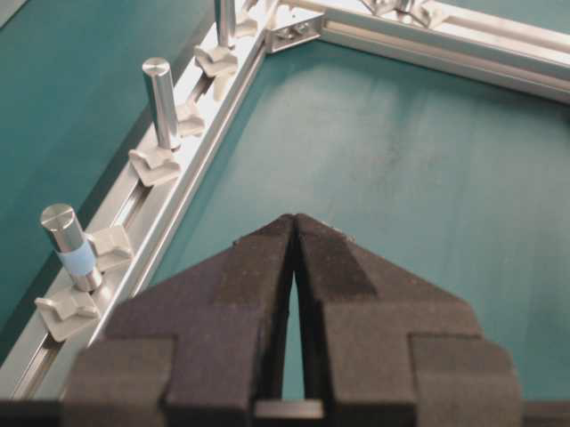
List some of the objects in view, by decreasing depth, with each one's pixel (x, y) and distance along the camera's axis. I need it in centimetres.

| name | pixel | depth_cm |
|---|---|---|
| aluminum profile rail | [500, 52] | 34.4 |
| metal cylinder | [225, 18] | 31.2 |
| metal corner bracket | [153, 191] | 27.4 |
| metal cylinder | [157, 71] | 24.7 |
| aluminum profile rail | [36, 367] | 23.4 |
| metal cylinder | [60, 221] | 20.5 |

